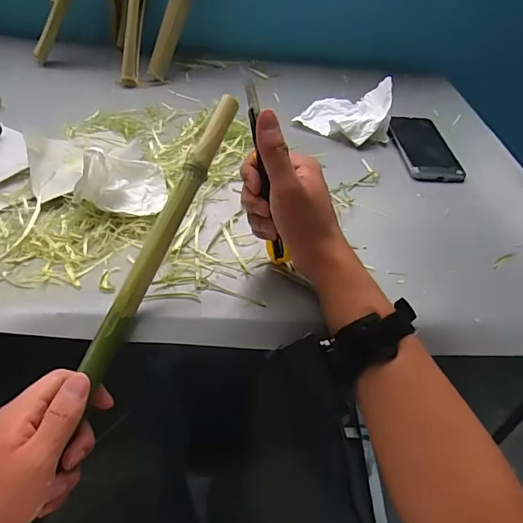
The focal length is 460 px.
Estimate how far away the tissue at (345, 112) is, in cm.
68.2
